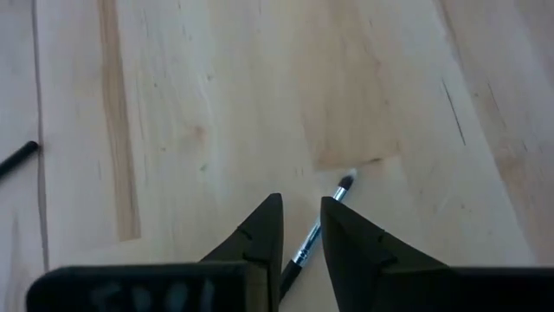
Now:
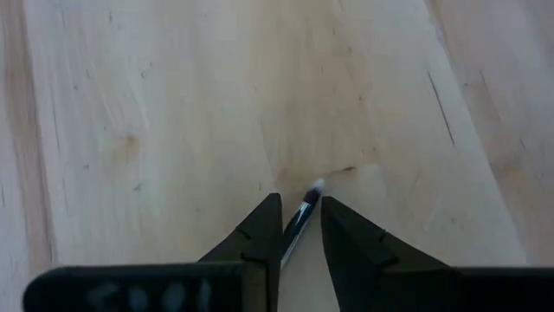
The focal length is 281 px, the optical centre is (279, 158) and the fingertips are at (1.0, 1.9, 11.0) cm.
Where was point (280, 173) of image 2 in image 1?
[318, 162]
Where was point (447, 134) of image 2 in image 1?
[459, 136]
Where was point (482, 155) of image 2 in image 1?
[489, 155]
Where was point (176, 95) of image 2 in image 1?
[235, 94]
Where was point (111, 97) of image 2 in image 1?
[183, 94]
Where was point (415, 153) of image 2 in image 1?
[432, 150]
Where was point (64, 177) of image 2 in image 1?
[146, 156]
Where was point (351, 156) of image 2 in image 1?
[378, 150]
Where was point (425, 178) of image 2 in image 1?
[439, 170]
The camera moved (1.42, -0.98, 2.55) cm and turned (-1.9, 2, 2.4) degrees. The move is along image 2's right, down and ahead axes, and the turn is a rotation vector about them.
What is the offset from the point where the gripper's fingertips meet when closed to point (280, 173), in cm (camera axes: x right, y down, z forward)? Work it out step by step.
Same point in image 1: (318, 162)
Lens distortion: small
Corrected for the turn = (318, 162) rotated by (1.9, -2, -2.4) degrees = (308, 151)
Shift in x = 308 - 280 = 28 px
Pixels from centre = 308 - 279 = 29 px
Depth = (focal length * move right - pixels from centre * move ahead) / shift = (281 * 1.42 - 29 * 2.55) / 28 = (399.02 - 73.95) / 28 = 325.07 / 28 = 11.6 cm
Right of the camera = (x - centre x) * depth / focal length = (280 - 279) * 11.6 / 281 = 0.0 cm
Down from the camera = (y - centre y) * depth / focal length = (173 - 158) * 11.6 / 281 = 0.6 cm
Offset = (right, down, depth) - fingertips = (0.0, 0.6, 11.6) - (1.0, 1.9, 11.0) = (-1.0, -1.3, 0.6) cm
Between the fingers? maybe
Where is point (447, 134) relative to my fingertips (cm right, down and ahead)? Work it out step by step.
Same point in image 1: (459, 136)
Lens distortion: small
Corrected for the turn = (459, 136) rotated by (1.9, -2, -2.4) degrees = (445, 120)
Shift in y = 120 - 134 = -14 px
Pixels from centre = 120 - 158 = -38 px
Depth = (focal length * move down - pixels from centre * move ahead) / shift = (281 * (-0.98) - (-38) * 2.55) / (-14) = (-275.38 - (-96.9)) / (-14) = -178.48 / (-14) = 12.7 cm
Right of the camera = (x - centre x) * depth / focal length = (447 - 279) * 12.7 / 281 = 7.6 cm
Down from the camera = (y - centre y) * depth / focal length = (134 - 158) * 12.7 / 281 = -1.1 cm
Offset = (right, down, depth) - fingertips = (7.6, -1.1, 12.7) - (1.0, 1.9, 11.0) = (6.6, -3.0, 1.7) cm
Between the fingers? no
